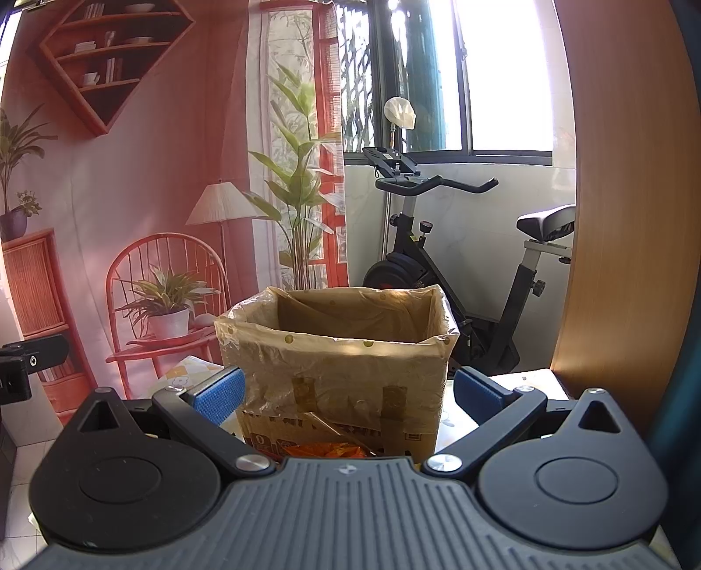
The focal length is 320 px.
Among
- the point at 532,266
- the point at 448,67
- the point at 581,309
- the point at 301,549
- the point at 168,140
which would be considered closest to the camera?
the point at 301,549

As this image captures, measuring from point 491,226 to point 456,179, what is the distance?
27.2 cm

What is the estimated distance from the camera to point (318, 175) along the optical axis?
1126 mm

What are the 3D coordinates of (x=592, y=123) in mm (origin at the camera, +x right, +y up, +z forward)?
(462, 311, 425)

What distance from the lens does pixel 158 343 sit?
0.92m

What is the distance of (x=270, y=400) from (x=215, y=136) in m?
0.82

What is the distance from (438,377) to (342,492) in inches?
12.49

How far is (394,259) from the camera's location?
4.532ft

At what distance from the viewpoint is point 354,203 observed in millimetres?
1618

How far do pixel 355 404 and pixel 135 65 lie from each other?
104.6cm

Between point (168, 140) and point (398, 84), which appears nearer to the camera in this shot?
point (168, 140)

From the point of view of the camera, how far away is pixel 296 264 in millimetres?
1175

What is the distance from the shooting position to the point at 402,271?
52.88 inches

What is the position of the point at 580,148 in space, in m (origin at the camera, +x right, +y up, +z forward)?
(0.463, 0.277, 0.482)

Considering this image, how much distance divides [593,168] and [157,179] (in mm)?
1076

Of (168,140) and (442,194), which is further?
(442,194)

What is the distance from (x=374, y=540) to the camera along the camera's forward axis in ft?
0.12

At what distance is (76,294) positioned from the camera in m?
0.70

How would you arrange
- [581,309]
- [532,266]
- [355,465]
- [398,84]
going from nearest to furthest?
1. [355,465]
2. [581,309]
3. [532,266]
4. [398,84]

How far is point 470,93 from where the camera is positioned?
1.29 m

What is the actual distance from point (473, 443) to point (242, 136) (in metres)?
1.06

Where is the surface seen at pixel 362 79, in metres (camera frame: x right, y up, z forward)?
(0.089, 1.201, 1.600)

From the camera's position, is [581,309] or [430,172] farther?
[430,172]
